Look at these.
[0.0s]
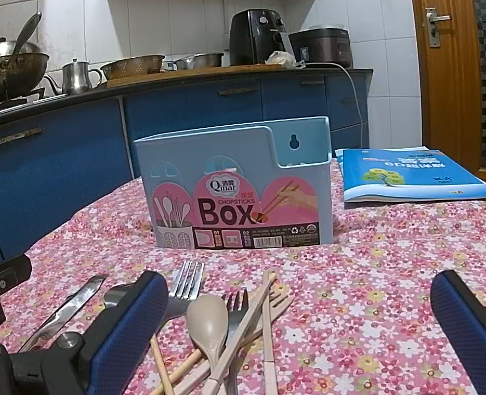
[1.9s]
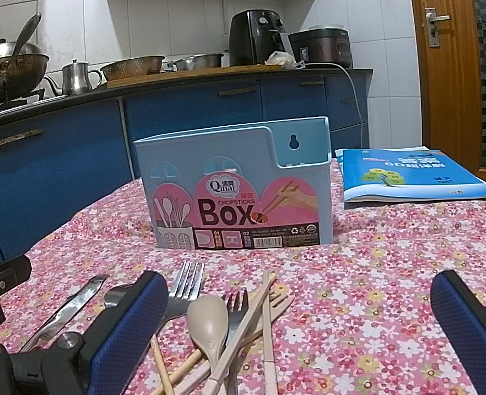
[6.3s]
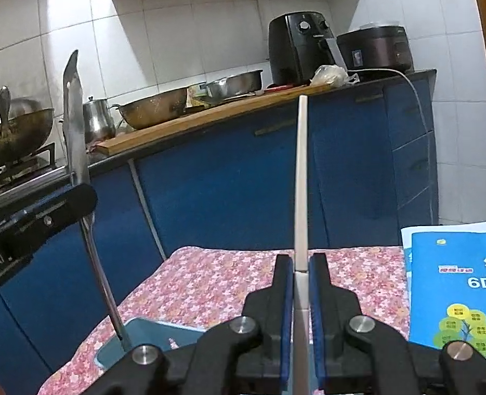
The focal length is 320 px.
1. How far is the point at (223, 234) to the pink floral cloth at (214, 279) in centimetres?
29.0
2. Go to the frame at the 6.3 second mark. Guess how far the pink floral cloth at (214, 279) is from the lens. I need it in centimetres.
46.8
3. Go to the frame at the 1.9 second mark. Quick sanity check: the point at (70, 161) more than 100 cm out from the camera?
nope
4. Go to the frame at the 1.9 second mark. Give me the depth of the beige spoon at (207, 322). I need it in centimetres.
18.8
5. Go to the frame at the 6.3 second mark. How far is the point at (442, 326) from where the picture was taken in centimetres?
24.1
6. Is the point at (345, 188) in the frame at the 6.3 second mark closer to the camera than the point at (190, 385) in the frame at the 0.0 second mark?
nope
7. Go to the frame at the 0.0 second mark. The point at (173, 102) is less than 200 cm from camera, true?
yep
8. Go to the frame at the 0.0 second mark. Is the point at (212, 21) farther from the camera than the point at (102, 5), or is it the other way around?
point at (212, 21)
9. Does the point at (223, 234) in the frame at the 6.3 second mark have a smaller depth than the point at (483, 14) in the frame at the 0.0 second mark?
yep
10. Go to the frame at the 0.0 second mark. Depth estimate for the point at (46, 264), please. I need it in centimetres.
31.6
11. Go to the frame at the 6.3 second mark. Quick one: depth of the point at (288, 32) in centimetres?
101.2
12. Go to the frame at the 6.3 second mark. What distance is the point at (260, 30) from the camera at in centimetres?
127.6
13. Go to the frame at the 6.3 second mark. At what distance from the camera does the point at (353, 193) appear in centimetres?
98.3
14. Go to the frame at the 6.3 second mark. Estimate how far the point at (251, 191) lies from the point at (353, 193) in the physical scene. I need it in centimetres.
39.2
